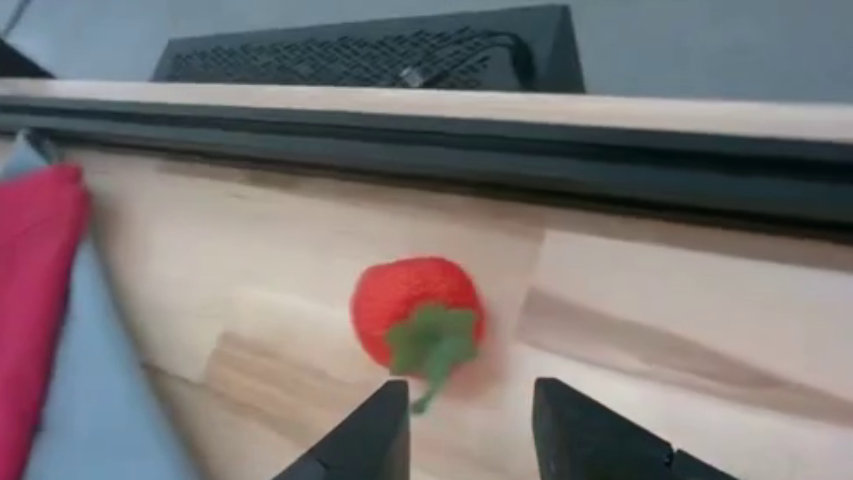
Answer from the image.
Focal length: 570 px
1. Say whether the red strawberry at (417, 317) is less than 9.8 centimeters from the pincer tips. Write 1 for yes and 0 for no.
1
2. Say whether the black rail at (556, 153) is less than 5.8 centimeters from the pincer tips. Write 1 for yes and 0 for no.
0
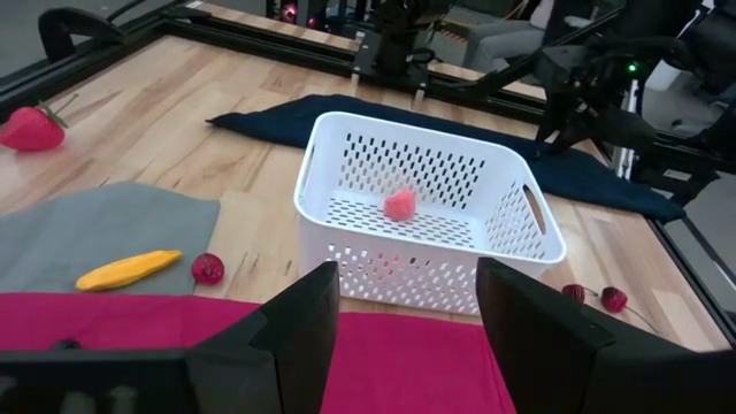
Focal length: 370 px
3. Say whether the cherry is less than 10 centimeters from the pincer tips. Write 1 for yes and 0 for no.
0
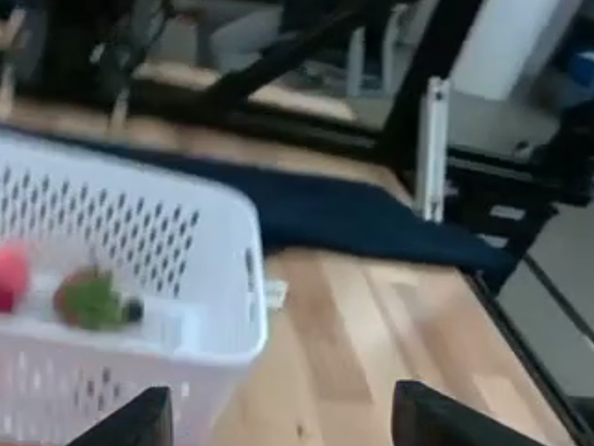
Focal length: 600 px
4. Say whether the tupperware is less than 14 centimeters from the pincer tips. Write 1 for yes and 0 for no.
0
